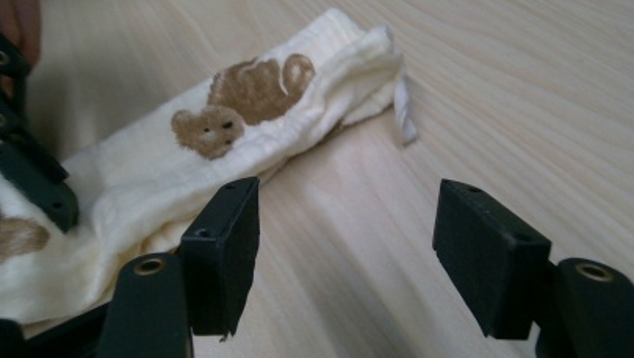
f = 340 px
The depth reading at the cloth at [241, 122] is 159 mm.
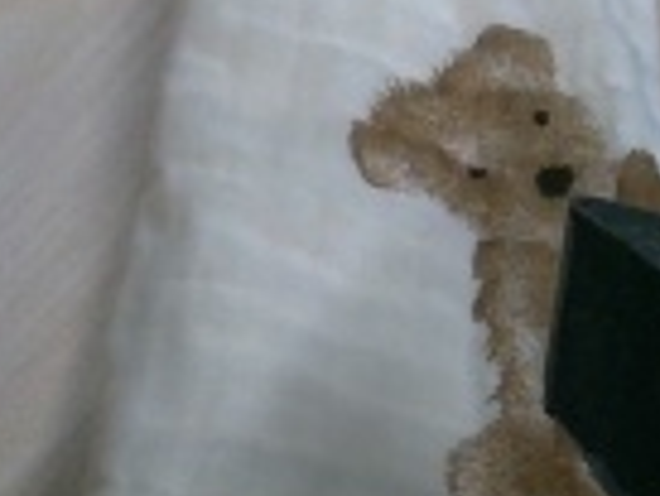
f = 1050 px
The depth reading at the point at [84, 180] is 146 mm.
